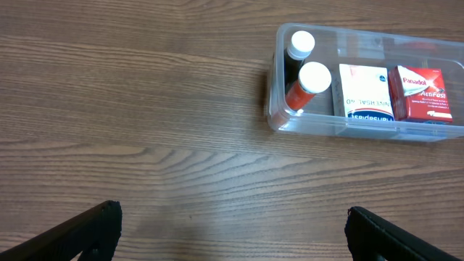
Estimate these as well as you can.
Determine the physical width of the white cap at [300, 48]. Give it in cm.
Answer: Roughly 2.8 cm
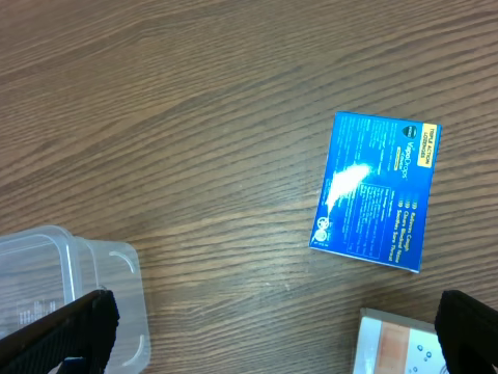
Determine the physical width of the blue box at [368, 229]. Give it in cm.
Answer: Roughly 7.8 cm
